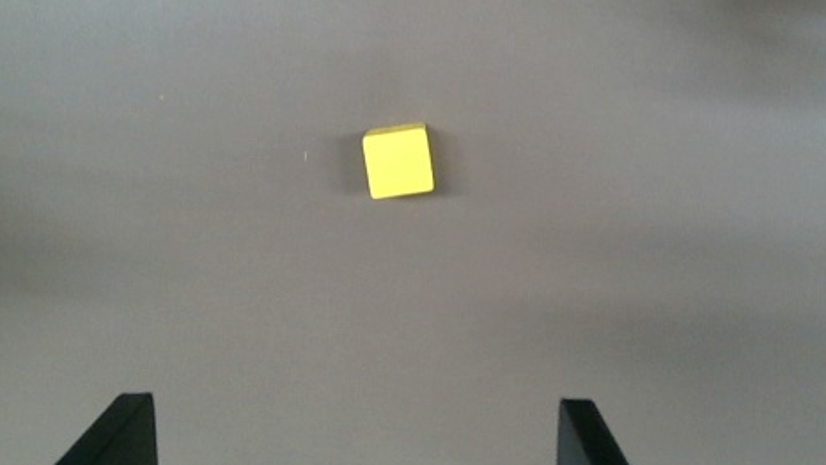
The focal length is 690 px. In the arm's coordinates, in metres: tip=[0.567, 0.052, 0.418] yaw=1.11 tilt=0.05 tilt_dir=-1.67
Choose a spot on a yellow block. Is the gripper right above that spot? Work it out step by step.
Yellow block: pixel (397, 153)
Spot straight below the gripper: (410, 180)
Error right in the picture ~ -0.009 m
Error up in the picture ~ 0.021 m
Picture right, in the arm's axes = (cos(yaw), sin(yaw)) = (cos(1.11), sin(1.11)) = (0.445, 0.896)
Picture up, in the arm's axes = (-sin(yaw), cos(yaw)) = (-0.896, 0.445)
Move = error right * picture right + error up * picture up = -0.009 * (0.445, 0.896) + 0.021 * (-0.896, 0.445) = (-0.023, 0.001) m
Target = tip + move = (0.567, 0.052) + (-0.023, 0.001) = (0.544, 0.053) m
Distance to move = sqrt((-0.023)**2 + 0.001**2) = 0.023 m
Lined up (within 0.02 m)? 0.023 >= 0.02, so no
